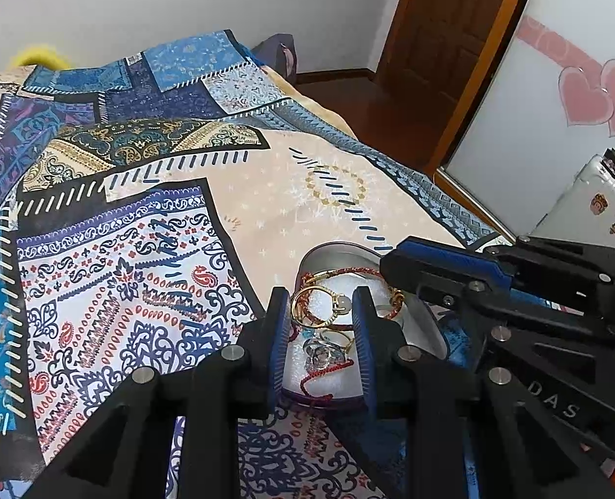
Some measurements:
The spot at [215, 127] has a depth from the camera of 0.28 metres.
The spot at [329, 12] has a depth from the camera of 1.30 metres.
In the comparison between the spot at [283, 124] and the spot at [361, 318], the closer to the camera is the spot at [361, 318].
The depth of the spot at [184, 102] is 0.45 metres.
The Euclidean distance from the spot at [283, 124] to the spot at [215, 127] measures 0.18 metres.
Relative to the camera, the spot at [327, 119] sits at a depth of 0.47 metres.
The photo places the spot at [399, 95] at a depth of 1.76 metres.
